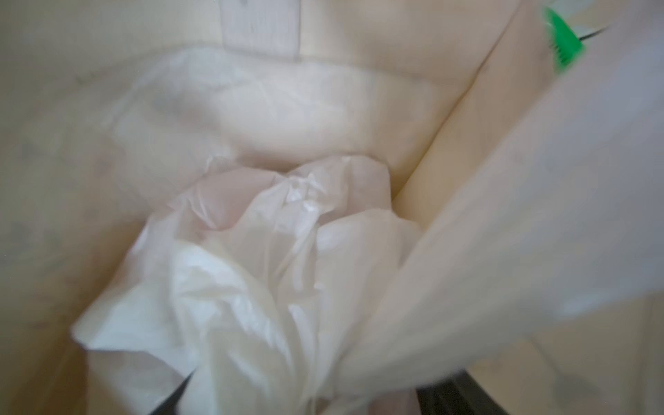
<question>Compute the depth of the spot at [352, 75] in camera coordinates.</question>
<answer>117 millimetres.</answer>
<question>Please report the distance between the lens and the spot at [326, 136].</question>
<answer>143 millimetres.</answer>
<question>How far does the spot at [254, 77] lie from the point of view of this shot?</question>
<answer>118 millimetres.</answer>
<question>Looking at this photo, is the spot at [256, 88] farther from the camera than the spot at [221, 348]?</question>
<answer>Yes.</answer>
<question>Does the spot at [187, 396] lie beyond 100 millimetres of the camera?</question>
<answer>No.</answer>
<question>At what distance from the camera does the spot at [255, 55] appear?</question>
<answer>110 millimetres.</answer>
